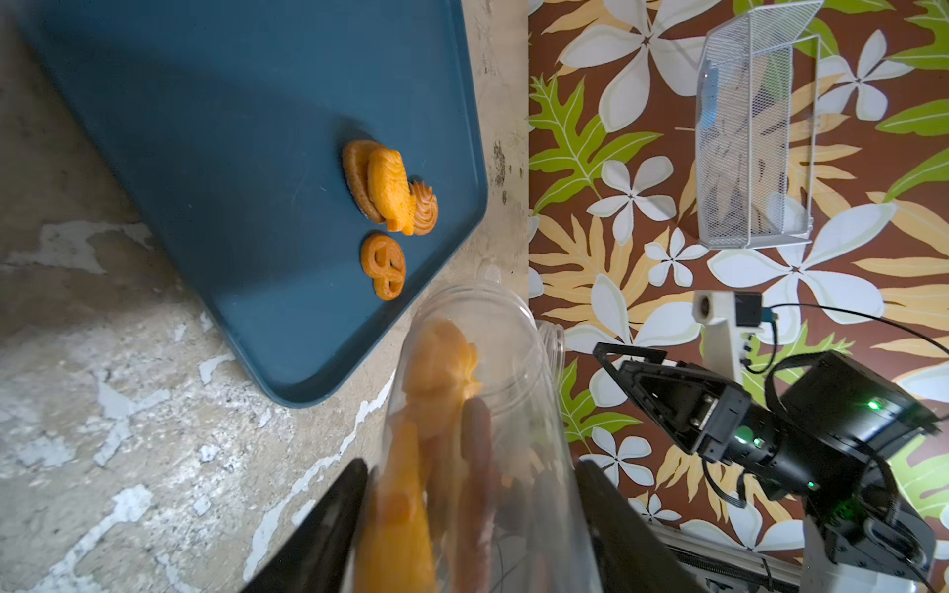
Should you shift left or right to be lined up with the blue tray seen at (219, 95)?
left
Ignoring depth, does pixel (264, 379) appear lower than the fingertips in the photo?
no
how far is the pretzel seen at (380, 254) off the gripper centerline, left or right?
2.5 in left
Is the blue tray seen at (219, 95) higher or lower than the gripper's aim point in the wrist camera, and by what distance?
3.7 in up
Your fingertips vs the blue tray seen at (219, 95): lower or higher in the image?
lower
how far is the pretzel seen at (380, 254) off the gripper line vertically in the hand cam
0.2 in up
